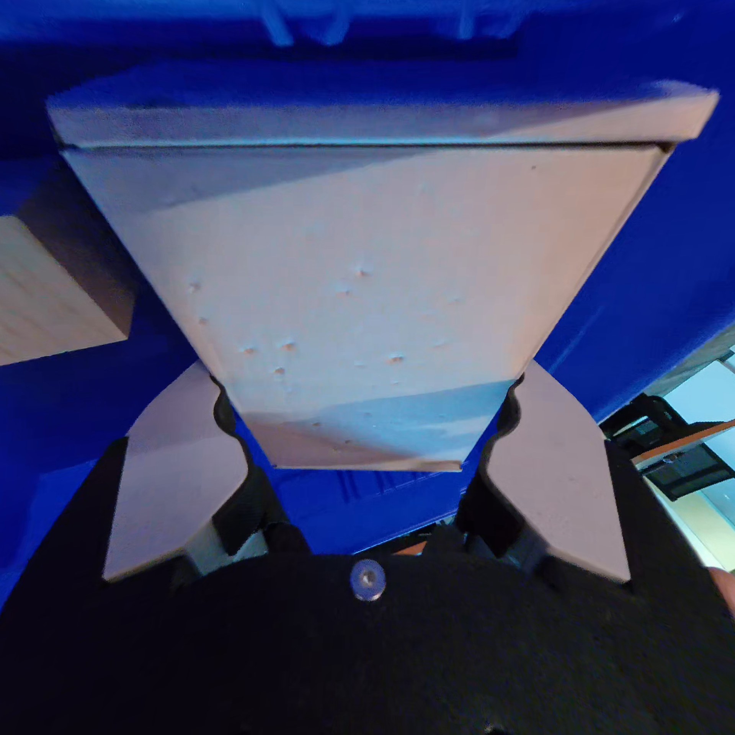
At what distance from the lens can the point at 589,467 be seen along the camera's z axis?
0.074m

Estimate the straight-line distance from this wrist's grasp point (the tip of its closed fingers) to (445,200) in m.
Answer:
0.091

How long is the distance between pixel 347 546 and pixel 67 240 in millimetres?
180

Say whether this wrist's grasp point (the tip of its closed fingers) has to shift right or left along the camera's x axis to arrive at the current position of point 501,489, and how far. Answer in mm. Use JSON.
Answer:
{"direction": "right", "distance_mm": 30}

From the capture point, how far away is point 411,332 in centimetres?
8.5

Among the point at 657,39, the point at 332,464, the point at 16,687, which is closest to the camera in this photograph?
the point at 16,687

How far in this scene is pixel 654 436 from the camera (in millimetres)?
1859

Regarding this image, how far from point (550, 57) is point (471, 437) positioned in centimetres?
11.8

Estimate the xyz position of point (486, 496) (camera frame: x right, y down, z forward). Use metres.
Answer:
(0.027, 0.029, 0.070)

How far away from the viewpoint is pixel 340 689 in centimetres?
3.9

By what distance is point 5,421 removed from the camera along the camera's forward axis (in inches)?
5.67

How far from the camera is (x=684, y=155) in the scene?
2.98 inches

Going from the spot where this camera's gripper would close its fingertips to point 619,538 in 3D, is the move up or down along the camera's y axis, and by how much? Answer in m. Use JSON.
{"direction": "down", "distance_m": 0.041}

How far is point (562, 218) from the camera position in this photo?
0.061 m

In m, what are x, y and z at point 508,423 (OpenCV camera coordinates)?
(0.043, 0.017, 0.095)

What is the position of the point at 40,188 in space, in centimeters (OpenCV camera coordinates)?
(-7.7, -4.2, 7.3)

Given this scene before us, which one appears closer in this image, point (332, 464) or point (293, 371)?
point (293, 371)

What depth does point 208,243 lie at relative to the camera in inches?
2.51

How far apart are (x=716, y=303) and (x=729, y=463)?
18.302ft

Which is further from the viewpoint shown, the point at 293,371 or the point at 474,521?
the point at 293,371

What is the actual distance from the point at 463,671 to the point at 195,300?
0.086m

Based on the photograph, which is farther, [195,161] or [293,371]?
[293,371]

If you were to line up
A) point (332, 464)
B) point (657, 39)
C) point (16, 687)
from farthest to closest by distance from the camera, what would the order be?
1. point (332, 464)
2. point (657, 39)
3. point (16, 687)

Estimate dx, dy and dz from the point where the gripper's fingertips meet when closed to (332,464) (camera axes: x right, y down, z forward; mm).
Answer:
(-17, 56, 7)

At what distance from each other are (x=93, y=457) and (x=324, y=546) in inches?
5.79

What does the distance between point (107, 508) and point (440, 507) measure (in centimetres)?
17.3

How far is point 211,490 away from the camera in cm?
6.8
